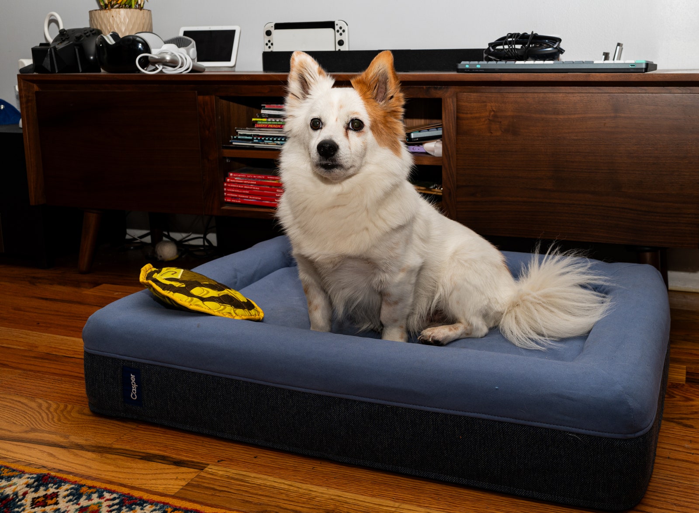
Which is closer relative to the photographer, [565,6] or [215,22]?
[565,6]

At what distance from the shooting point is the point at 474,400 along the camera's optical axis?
1.23 m

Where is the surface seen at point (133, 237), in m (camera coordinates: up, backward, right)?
(0.10, -3.32, -1.16)

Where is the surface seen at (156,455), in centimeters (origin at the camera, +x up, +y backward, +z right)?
(-45, -141, -44)

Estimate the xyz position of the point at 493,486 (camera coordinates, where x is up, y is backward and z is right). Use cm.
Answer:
(-47, -126, 30)

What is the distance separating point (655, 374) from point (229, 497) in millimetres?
930

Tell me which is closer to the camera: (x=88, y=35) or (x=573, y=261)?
(x=573, y=261)

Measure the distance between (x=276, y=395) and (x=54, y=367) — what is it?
2.91 ft

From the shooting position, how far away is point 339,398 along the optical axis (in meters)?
1.33

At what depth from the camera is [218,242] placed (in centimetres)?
307

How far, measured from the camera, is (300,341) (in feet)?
4.56

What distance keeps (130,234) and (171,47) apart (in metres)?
1.22

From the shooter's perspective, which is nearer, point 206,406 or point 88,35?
point 206,406

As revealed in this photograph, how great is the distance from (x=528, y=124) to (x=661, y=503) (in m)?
1.21

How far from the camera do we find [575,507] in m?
1.22

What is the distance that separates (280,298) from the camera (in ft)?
6.67

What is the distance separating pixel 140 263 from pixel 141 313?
4.81ft

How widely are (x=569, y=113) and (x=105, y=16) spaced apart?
205 cm

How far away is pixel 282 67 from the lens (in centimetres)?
264

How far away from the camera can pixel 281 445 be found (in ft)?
4.61

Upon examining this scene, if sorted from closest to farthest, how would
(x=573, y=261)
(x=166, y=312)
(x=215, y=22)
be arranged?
(x=166, y=312) < (x=573, y=261) < (x=215, y=22)

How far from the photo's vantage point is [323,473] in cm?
134

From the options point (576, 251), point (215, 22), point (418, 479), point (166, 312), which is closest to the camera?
point (418, 479)
